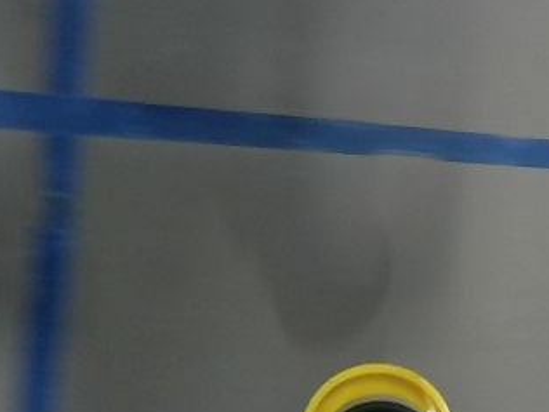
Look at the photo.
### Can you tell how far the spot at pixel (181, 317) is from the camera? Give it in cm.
24.2 cm

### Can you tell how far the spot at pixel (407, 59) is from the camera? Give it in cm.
25.6 cm

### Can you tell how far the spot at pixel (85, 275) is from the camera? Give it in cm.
23.1 cm

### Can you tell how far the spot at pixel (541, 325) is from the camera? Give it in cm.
28.8 cm

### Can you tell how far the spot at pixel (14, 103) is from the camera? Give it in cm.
22.0 cm

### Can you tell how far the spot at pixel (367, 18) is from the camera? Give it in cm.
25.0 cm

